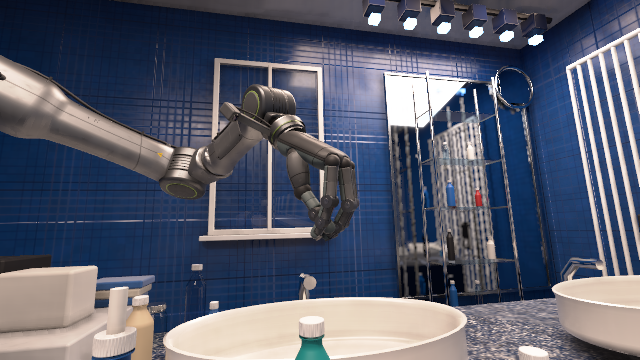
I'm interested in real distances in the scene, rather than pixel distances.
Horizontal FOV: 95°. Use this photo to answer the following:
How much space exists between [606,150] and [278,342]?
2180 mm

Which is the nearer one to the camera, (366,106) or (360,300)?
(360,300)

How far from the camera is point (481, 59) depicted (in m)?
2.47

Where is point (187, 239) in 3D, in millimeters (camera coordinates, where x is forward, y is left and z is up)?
(1774, 804, -361)

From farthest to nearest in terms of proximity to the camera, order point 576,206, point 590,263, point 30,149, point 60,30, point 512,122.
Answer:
1. point 512,122
2. point 576,206
3. point 60,30
4. point 30,149
5. point 590,263

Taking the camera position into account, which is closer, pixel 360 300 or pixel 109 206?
pixel 360 300

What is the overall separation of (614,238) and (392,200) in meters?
1.41

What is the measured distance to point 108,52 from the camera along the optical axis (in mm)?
1863

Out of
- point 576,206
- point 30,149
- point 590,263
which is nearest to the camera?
point 590,263

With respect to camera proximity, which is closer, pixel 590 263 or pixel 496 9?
pixel 590 263

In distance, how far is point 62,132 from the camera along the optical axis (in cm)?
54.8

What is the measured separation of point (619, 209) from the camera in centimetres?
169.9

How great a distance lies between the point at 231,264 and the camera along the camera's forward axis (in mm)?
1800

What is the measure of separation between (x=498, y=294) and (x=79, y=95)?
9.855ft

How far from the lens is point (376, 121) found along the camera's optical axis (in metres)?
2.17

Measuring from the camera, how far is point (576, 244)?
2100 mm

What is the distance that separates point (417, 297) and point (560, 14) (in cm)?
230.9

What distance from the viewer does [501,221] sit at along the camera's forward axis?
2.20 meters

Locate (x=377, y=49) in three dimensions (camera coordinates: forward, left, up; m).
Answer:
(2.275, -0.448, 1.016)

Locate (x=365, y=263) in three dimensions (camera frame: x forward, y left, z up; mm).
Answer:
(1971, -307, -563)

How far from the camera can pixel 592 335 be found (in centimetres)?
69.4

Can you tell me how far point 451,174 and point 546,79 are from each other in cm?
113.2

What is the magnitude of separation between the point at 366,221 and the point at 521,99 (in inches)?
66.41
